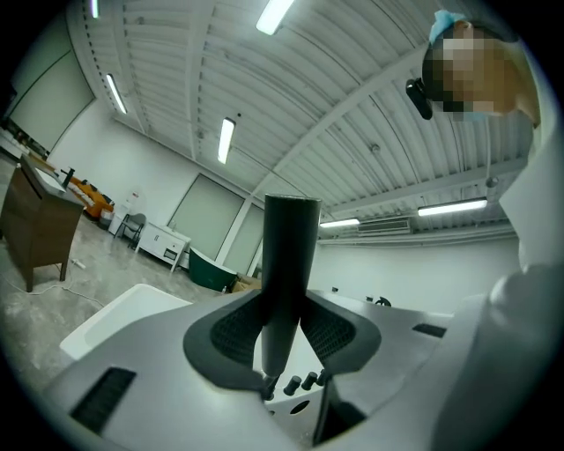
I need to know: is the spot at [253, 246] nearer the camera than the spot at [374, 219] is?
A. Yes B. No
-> B
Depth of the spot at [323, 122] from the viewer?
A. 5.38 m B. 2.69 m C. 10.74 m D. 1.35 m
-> D
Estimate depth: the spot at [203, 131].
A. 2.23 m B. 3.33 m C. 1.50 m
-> A
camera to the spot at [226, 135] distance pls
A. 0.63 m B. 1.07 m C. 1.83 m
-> C
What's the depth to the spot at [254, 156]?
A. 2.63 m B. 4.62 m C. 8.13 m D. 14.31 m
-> A
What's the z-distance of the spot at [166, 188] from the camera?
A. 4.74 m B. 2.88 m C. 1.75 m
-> B
